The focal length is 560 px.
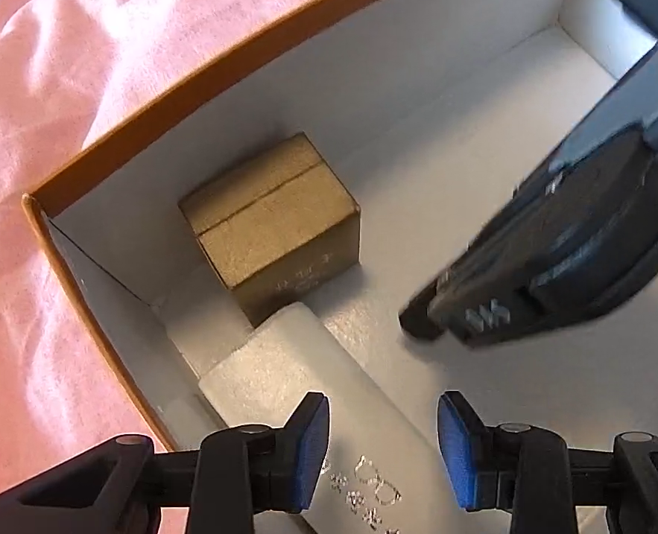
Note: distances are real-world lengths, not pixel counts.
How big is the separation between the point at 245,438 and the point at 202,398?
12.4 centimetres

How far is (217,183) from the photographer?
214mm

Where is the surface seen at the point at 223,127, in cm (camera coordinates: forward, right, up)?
(19.5, -3.8, 5.0)

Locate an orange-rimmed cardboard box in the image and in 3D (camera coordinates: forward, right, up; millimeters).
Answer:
(262, 52), at (177, -23, 72)

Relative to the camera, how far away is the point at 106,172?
6.68 inches

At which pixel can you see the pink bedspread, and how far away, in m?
(9, 112), 0.261 m

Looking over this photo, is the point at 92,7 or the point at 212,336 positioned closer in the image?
the point at 212,336

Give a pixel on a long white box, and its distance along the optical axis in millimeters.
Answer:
(299, 372), 218 millimeters

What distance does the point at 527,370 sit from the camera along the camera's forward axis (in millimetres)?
240

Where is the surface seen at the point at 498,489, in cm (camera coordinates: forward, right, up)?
(9.6, 3.1, -4.2)

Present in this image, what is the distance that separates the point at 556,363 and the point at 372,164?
0.434 ft

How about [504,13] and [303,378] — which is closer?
[303,378]

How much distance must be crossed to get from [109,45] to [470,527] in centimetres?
30.9

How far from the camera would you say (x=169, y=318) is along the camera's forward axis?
253 millimetres

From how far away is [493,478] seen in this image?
0.317ft

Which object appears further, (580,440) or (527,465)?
(580,440)

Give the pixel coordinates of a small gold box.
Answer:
(270, 223)

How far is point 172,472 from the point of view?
0.094m

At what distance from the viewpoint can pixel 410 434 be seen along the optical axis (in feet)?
0.704

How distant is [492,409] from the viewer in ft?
0.771

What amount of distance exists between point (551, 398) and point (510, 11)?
0.197m
